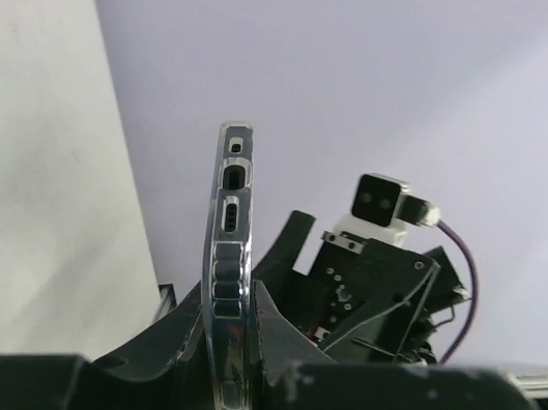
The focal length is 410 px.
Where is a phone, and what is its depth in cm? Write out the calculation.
Position in the image: (226, 310)
Endpoints: (201, 298), (251, 298)
Size in pixels = 251 - 201 = 50 px
Actual size ≈ 1.2 cm
Distance from the camera = focal length * actual size / size in pixels = 410 * 1.2 / 50 = 9.8 cm
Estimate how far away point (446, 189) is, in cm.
74.2
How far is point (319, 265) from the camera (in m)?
0.332
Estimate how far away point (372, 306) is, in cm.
27.9
